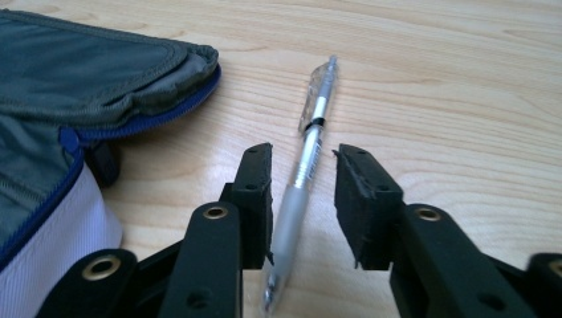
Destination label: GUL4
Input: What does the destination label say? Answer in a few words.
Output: GUL4
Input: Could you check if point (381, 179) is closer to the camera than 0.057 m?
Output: No
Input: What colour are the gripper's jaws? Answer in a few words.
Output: Black
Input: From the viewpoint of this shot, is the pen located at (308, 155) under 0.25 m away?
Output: Yes
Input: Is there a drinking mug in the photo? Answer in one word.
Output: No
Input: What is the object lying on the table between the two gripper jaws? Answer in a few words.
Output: A pen
